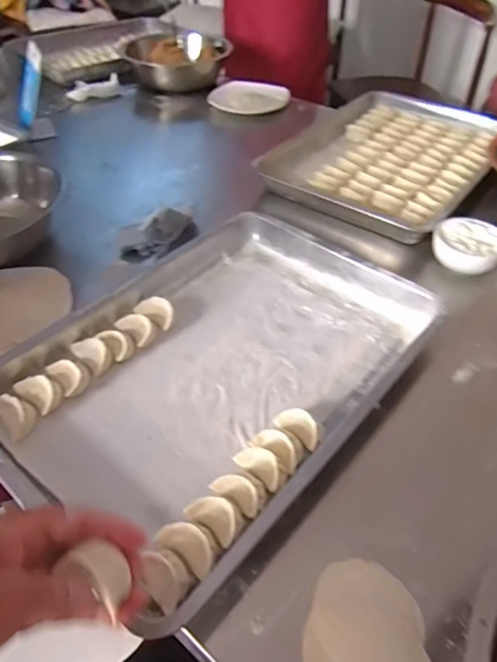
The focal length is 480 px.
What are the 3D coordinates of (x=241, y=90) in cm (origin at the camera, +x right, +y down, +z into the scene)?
(-1.6, -56.7, 114.3)

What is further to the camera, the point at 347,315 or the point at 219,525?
the point at 347,315

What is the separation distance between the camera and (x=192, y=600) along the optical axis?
0.368 meters

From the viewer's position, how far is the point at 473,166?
0.916 m

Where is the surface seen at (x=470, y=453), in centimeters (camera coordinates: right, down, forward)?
(23.8, 13.2, 51.9)

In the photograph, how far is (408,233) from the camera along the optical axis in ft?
2.479

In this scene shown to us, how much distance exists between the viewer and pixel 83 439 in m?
0.515

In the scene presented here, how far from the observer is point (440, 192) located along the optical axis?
2.810 feet

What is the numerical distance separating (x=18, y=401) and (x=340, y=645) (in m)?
0.387

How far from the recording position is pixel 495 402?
21.87 inches

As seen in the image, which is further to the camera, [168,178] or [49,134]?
[49,134]

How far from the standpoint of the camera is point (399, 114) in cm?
108.6

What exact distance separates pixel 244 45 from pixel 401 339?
47.90 inches

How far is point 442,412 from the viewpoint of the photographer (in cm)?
55.9

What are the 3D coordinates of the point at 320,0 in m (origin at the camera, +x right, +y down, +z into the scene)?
(0.208, -0.950, 1.391)

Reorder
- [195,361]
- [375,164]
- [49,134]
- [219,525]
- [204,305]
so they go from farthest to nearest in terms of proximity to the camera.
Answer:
[49,134]
[375,164]
[204,305]
[195,361]
[219,525]

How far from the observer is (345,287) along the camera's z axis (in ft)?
2.225

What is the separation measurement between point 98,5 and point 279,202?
2152 mm

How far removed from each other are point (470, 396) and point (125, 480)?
1.303 feet

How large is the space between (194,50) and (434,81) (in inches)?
50.82

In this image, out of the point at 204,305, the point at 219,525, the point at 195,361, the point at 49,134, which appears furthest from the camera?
the point at 49,134

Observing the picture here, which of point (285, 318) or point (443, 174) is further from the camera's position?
point (443, 174)

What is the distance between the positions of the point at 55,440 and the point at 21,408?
0.168 feet
